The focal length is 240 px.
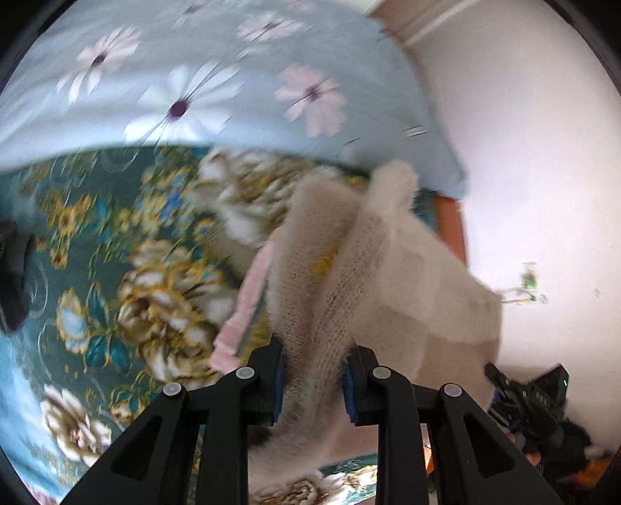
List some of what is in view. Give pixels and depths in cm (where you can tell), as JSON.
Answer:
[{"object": "teal floral bedspread", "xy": [97, 241]}, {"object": "beige sweater", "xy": [311, 280], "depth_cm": 10.6}]

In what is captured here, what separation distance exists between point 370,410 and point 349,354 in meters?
0.030

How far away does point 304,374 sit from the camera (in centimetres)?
9.1

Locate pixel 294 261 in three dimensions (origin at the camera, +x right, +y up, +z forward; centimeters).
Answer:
(-0.6, 0.0, 10.8)

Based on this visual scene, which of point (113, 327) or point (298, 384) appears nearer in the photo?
point (298, 384)

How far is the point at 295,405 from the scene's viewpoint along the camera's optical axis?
0.290ft

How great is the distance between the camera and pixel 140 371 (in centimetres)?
25.1

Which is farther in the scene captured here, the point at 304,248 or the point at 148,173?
the point at 148,173

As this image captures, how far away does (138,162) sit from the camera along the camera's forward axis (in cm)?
30.4

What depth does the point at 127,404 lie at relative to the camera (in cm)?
22.6

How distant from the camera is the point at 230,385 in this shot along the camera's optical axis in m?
0.067

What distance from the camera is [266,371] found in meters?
0.079

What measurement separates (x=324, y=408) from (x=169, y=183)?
382 millimetres

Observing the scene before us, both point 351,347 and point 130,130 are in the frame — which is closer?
point 351,347

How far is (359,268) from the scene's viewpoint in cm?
10.6

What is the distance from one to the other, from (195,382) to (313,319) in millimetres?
289

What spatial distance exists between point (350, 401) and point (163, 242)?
0.337 m

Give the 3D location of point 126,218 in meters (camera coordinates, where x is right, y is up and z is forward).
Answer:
(-0.277, 0.067, 0.285)
